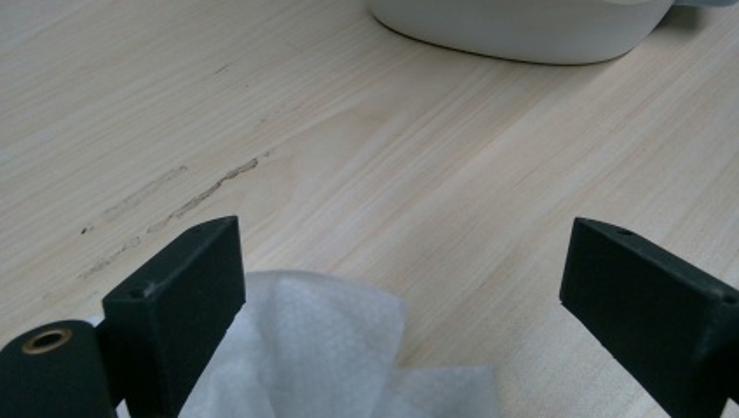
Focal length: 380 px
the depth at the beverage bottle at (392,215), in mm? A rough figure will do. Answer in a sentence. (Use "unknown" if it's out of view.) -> unknown
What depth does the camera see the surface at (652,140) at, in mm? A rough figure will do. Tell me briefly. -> Maybe 181 mm.
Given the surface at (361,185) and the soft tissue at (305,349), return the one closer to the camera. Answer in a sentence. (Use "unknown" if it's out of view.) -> The soft tissue at (305,349) is closer to the camera.
